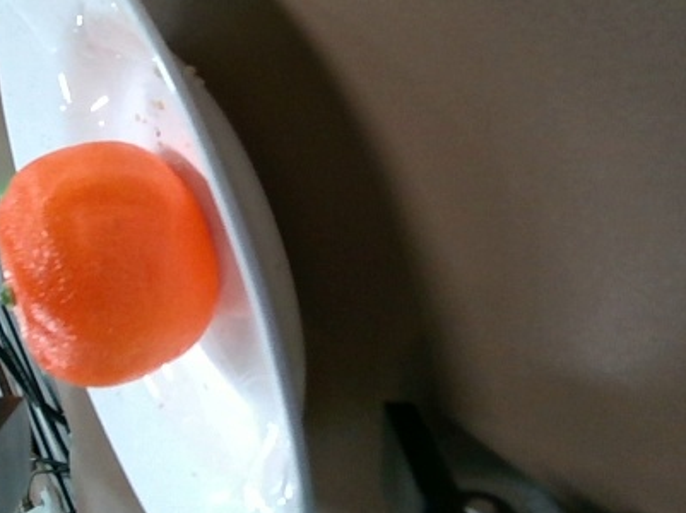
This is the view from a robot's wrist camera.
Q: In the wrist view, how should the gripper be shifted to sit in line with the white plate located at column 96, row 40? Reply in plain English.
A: About 3.9 centimeters left and 9.9 centimeters up.
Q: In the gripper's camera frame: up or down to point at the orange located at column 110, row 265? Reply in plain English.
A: Up, in the camera frame.
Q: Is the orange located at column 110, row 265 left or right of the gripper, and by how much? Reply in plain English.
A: 2.6 centimeters left, approximately.
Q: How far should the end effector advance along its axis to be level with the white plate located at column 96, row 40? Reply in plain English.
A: It's 6.4 centimeters.
